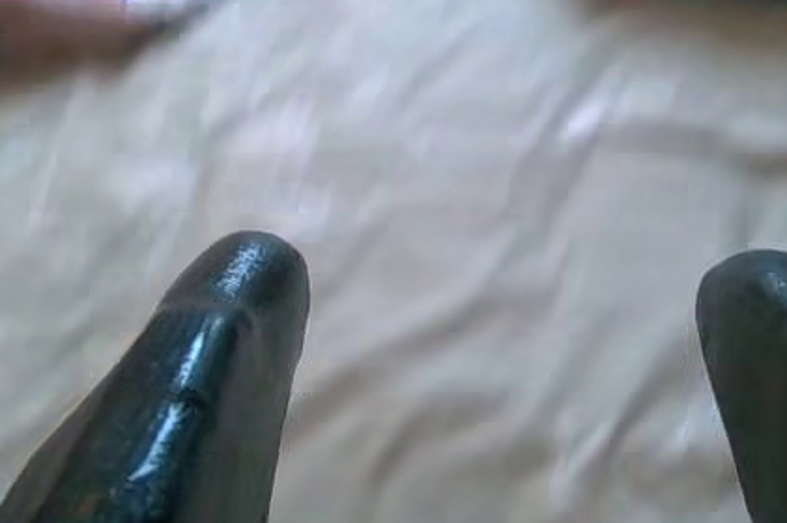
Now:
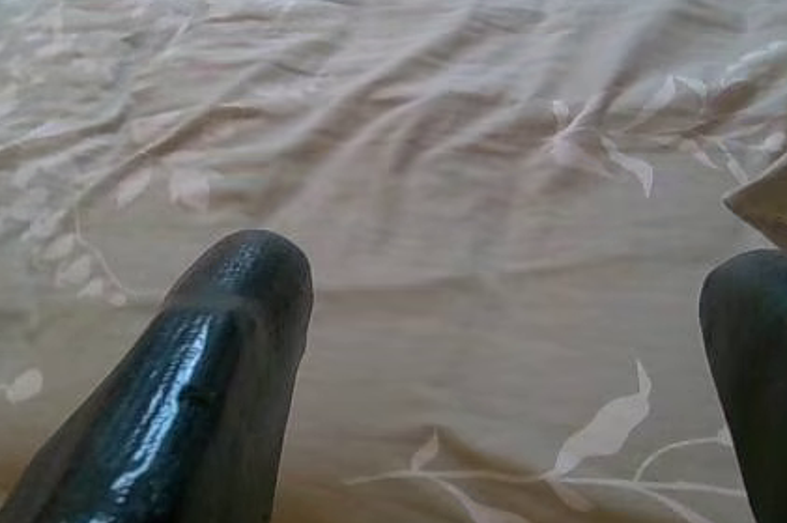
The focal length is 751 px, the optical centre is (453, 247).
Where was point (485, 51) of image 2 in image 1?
[498, 333]
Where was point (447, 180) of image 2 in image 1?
[436, 504]
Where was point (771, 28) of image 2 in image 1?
out of view
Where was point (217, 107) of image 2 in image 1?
hidden
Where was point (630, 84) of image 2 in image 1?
[656, 409]
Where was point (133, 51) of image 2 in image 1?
[112, 259]
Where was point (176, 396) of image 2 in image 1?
on the gripper
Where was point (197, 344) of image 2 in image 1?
on the gripper
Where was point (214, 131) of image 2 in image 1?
hidden
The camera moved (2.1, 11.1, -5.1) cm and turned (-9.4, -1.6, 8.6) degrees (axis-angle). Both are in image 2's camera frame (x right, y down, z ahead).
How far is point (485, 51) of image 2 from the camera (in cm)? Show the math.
Match in image 1: (498, 333)
Lens distortion: small
With the camera's turn undone = (498, 333) rotated by (9.4, 1.6, -8.6) degrees = (522, 201)
Shift in y = 201 - 51 = 150 px
Pixels from centre = 201 - 247 = -46 px
Depth = (focal length * move down - pixels from centre * move ahead) / shift = (751 * 11.1 - (-46) * (-5.1)) / 150 = (8336.1 - 234.6) / 150 = 8101.5 / 150 = 54.0 cm
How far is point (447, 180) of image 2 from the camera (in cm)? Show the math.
Match in image 1: (436, 504)
Lens distortion: small
With the camera's turn undone = (436, 504) rotated by (9.4, 1.6, -8.6) degrees = (485, 371)
Shift in y = 371 - 180 = 191 px
Pixels from centre = 371 - 247 = 124 px
Depth = (focal length * move down - pixels from centre * move ahead) / shift = (751 * 11.1 - 124 * (-5.1)) / 191 = (8336.1 - (-632.4)) / 191 = 8968.5 / 191 = 47.0 cm
